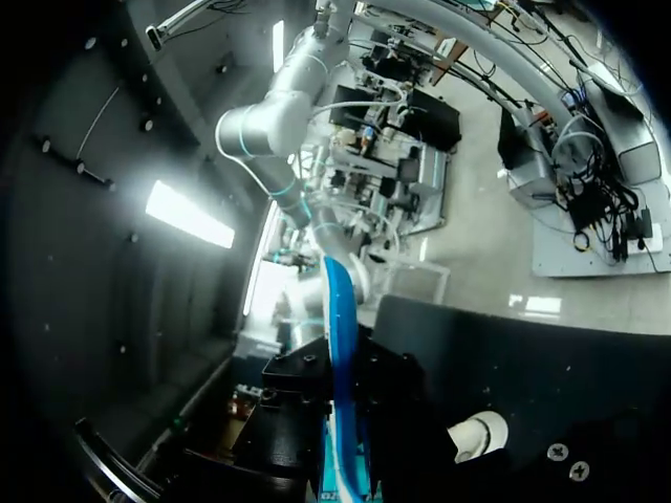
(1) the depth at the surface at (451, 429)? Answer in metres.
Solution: Roughly 0.21 m from the viewpoint.
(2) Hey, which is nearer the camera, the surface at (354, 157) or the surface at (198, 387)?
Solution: Looks like the surface at (354, 157).
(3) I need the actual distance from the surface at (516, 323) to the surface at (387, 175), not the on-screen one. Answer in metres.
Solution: 2.08 m
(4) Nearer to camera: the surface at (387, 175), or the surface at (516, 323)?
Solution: The surface at (516, 323), it seems.
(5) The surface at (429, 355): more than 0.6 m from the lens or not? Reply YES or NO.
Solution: NO.
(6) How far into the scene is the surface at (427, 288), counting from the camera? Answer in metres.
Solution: Roughly 1.76 m.
